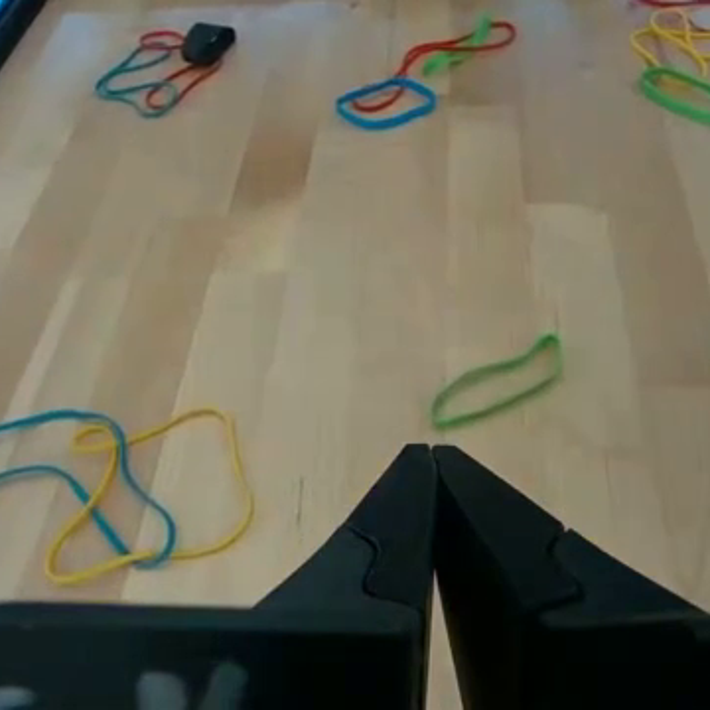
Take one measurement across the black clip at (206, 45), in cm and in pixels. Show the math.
True span ≈ 4.0 cm
Edge pixels: (182, 45), (231, 45)
Span in the image = 231 - 182 = 49 px
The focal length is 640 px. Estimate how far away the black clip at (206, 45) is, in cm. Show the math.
Distance = focal length · true span / span in the image = 640 · 4.0 / 49 = 52.2 cm
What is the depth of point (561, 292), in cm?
35.1
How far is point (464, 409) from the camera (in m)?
0.32
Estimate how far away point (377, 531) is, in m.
0.07
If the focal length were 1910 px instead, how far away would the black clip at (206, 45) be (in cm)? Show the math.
Distance = focal length · true span / span in the image = 1910 · 4.0 / 49 = 155.9 cm
